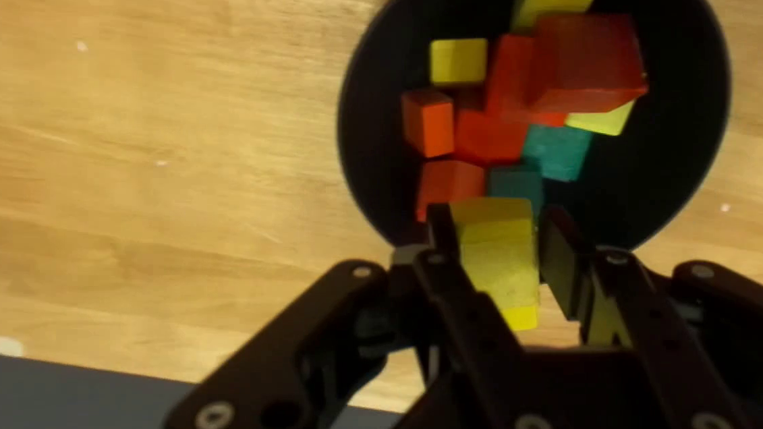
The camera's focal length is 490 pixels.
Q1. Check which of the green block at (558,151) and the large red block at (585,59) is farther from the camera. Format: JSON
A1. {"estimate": "green block"}

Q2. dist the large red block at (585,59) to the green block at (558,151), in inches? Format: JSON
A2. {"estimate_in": 2.5}

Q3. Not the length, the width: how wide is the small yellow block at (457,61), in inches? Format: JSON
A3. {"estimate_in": 1.1}

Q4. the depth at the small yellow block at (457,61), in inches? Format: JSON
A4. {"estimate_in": 9.3}

